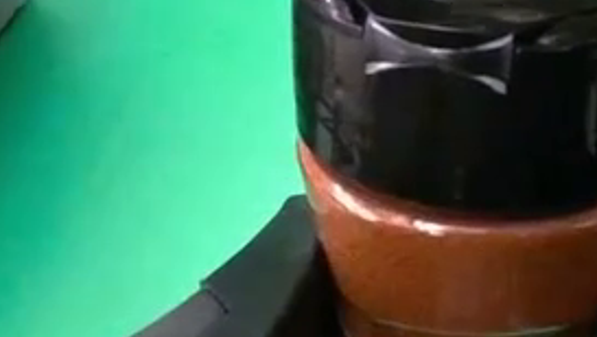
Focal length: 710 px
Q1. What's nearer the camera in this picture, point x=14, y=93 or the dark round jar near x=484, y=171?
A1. the dark round jar near x=484, y=171

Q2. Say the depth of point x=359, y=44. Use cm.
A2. 6.7 centimetres

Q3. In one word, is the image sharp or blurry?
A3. Blurry

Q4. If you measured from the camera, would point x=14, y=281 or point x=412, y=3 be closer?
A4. point x=412, y=3

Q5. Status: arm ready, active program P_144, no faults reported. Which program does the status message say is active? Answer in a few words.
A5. P_144

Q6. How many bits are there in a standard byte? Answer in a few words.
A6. Eight bits

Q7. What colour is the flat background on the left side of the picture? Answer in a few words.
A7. Bright green

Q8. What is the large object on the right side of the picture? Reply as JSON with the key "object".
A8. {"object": "round container with a shiny black top and a reddish-brown lower part"}

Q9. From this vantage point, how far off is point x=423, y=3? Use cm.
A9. 6.8 centimetres

